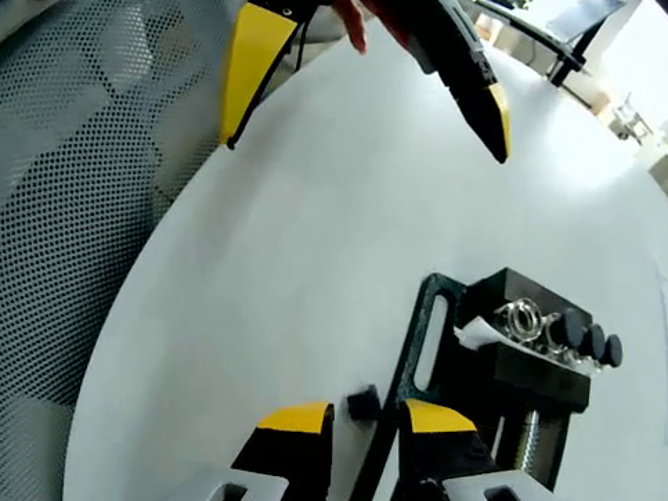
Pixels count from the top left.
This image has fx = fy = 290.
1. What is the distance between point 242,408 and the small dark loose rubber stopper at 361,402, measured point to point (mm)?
57 millimeters
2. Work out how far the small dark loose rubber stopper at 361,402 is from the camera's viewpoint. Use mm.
123 millimeters
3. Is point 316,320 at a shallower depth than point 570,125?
Yep
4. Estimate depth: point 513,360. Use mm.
106 millimeters
